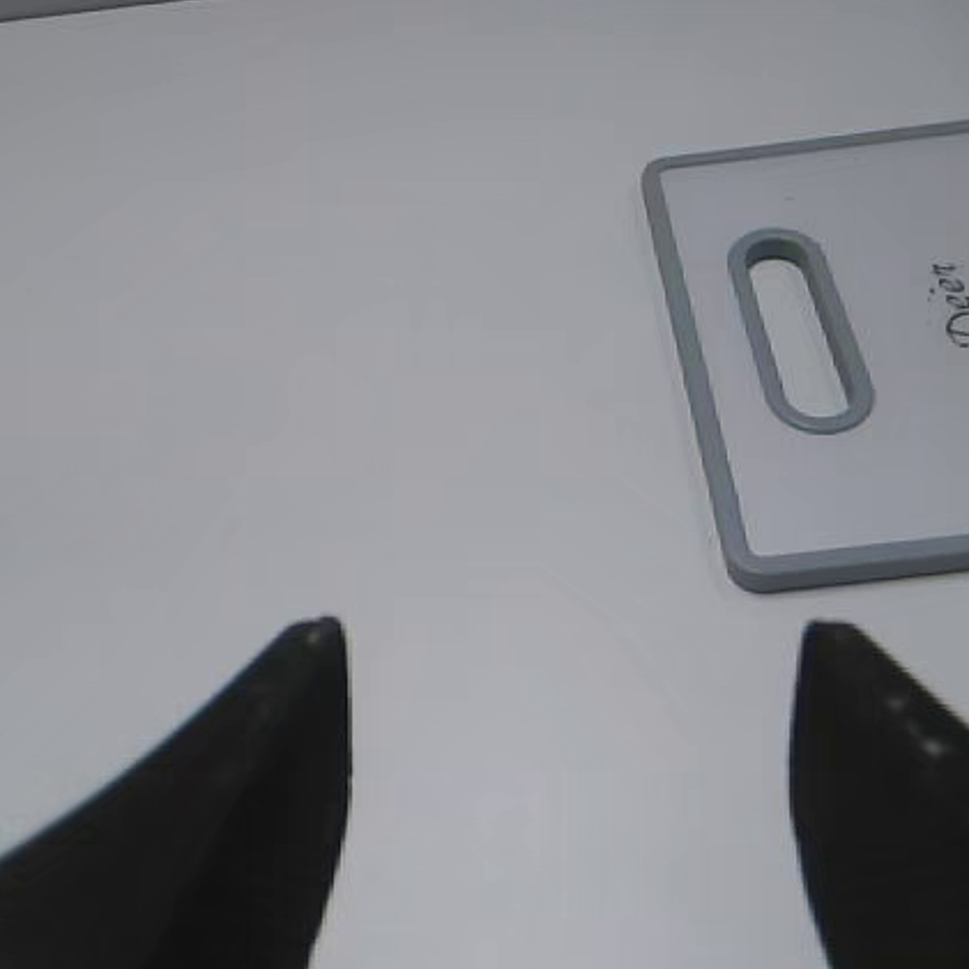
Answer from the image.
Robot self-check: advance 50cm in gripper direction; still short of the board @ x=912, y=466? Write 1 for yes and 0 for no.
0
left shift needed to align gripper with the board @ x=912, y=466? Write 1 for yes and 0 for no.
0
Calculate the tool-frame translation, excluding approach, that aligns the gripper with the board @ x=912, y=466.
12.7cm right; 8.9cm down
